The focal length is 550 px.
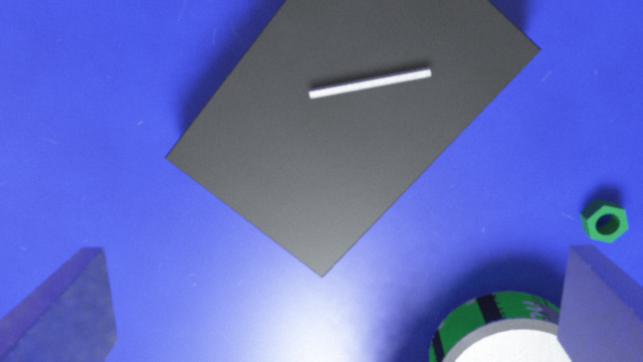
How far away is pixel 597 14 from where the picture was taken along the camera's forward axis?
0.856 feet

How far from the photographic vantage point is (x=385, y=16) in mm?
240

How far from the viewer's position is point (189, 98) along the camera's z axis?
11.20 inches

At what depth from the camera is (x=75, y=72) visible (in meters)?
0.283

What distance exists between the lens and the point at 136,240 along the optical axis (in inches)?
12.35

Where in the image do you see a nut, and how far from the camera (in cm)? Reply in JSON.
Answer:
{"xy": [608, 229], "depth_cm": 29.1}

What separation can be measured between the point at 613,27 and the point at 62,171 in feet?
0.958

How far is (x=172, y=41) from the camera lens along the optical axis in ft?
0.903

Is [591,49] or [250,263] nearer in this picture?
[591,49]

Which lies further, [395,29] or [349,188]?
[349,188]

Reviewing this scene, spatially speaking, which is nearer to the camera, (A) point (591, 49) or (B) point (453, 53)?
(B) point (453, 53)

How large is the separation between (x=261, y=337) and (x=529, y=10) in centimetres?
23.2

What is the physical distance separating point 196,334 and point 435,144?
0.608 ft

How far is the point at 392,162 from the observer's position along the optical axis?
0.262 meters

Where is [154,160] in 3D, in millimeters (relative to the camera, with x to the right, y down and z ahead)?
(-90, -11, 297)

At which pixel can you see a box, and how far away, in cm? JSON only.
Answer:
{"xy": [352, 137], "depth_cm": 25.9}

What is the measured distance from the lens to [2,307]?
33.4 centimetres

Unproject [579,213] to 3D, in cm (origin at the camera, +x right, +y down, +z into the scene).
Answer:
(13.8, 1.8, 29.5)

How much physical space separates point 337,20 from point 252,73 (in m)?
0.045
